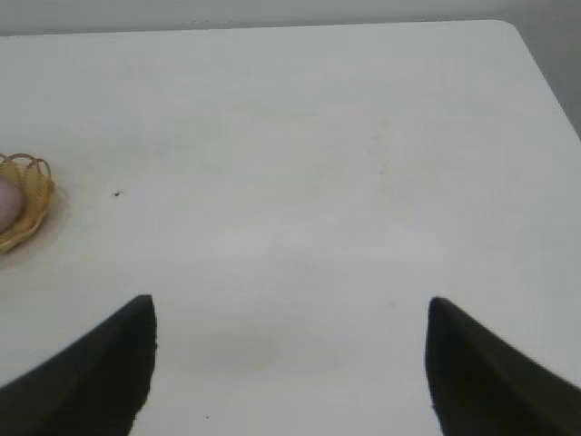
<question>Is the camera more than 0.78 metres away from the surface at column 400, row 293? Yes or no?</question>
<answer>no</answer>
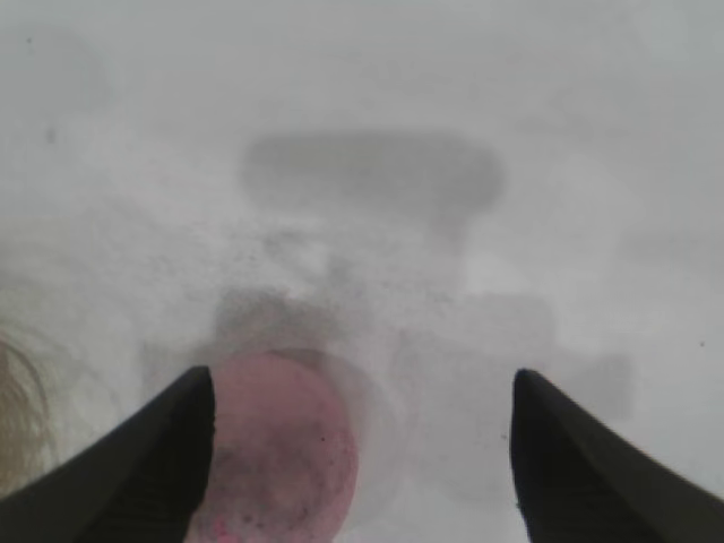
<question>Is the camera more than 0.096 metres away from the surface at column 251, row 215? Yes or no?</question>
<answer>yes</answer>
